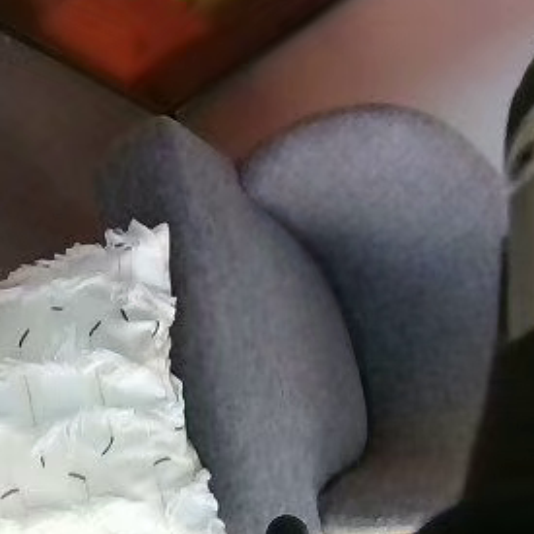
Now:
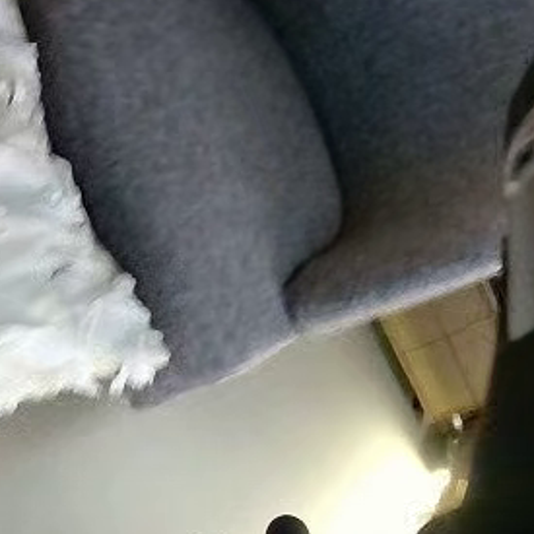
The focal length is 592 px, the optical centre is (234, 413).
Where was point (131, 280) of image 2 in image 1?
[207, 475]
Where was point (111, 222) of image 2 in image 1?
[201, 427]
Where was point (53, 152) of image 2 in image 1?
[171, 372]
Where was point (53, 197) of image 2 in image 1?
[168, 406]
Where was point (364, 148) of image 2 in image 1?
[391, 388]
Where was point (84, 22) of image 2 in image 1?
[214, 287]
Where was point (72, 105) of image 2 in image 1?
[193, 342]
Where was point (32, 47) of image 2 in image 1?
[174, 300]
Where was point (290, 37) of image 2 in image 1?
[345, 297]
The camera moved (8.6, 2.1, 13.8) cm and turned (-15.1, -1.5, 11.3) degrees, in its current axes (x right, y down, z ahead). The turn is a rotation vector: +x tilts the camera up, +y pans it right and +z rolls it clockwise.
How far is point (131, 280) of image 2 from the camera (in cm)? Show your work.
In image 1: (207, 475)
Lens distortion: small
Corrected for the turn = (207, 475) rotated by (15.1, 1.5, -11.3) degrees = (220, 322)
Shift in x = 220 - 131 = 89 px
Pixels from centre = 220 - 234 = -14 px
Depth = (focal length * move right - pixels from centre * move ahead) / shift = (592 * 8.6 - (-14) * 13.8) / 89 = (5091.2 - (-193.2)) / 89 = 5284.4 / 89 = 59.4 cm
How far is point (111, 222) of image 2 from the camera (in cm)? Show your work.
In image 1: (201, 427)
Lens distortion: small
Corrected for the turn = (201, 427) rotated by (15.1, 1.5, -11.3) degrees = (204, 274)
Shift in x = 204 - 111 = 93 px
Pixels from centre = 204 - 234 = -30 px
Depth = (focal length * move right - pixels from centre * move ahead) / shift = (592 * 8.6 - (-30) * 13.8) / 93 = (5091.2 - (-414)) / 93 = 5505.2 / 93 = 59.2 cm
